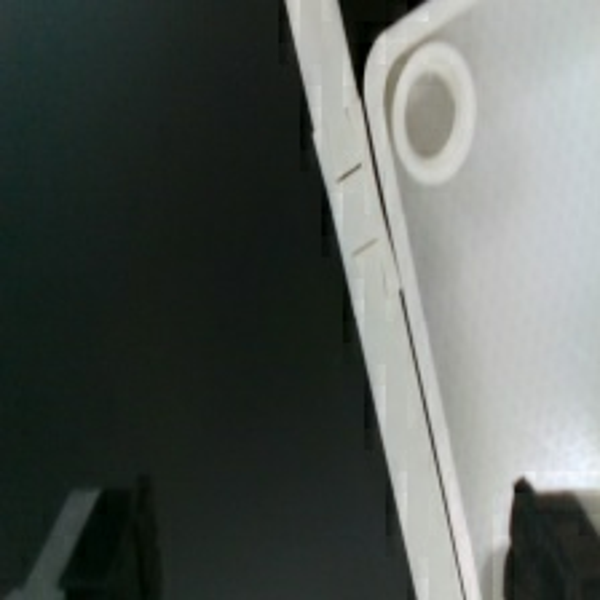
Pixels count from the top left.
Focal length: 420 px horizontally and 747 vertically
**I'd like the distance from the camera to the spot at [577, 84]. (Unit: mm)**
From the lens, the spot at [577, 84] is about 191 mm away.

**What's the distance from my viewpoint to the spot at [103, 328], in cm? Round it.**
Seen from the camera, the spot at [103, 328] lies at a depth of 24 cm.

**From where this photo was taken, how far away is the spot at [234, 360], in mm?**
The distance from the camera to the spot at [234, 360] is 234 mm.

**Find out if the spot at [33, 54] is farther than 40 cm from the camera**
no

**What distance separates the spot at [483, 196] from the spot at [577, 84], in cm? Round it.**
The 3D distance between the spot at [483, 196] and the spot at [577, 84] comes to 5 cm.

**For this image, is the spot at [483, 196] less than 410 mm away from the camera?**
yes

